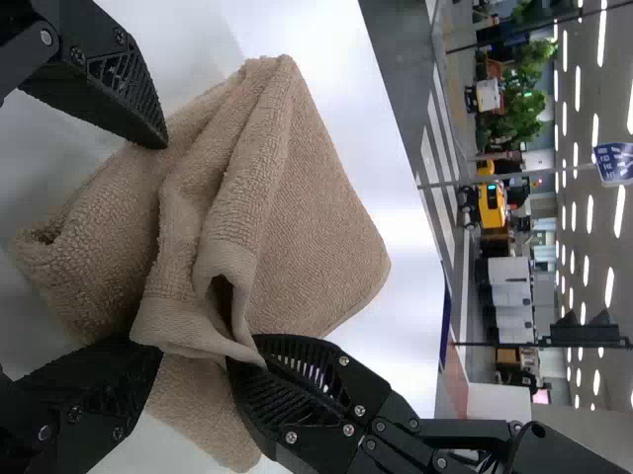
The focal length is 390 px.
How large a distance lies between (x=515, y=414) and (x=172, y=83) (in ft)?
22.300

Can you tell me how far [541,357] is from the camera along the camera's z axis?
828.7cm

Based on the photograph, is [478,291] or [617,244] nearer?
[617,244]

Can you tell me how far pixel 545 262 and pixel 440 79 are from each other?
488.2cm

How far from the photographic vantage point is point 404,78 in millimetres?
4204

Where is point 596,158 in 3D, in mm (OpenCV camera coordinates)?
(2140, -571, 2928)

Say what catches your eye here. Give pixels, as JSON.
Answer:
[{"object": "layered towel", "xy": [316, 227]}]

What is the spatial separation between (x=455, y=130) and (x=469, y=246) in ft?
7.359

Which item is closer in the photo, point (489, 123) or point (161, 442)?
point (161, 442)

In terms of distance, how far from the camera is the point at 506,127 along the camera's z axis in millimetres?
8874

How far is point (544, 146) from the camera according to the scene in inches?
358.44

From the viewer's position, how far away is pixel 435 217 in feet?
16.547

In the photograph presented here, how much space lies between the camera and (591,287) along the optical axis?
820.6cm

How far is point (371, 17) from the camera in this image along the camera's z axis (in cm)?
333.0

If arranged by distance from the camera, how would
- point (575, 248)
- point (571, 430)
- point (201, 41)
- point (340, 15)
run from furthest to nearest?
point (575, 248) > point (571, 430) > point (340, 15) > point (201, 41)

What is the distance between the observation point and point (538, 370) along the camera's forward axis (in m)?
8.325

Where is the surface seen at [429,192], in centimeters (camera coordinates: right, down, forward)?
(142.1, -51.5, 484.8)

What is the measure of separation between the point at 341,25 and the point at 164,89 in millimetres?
306
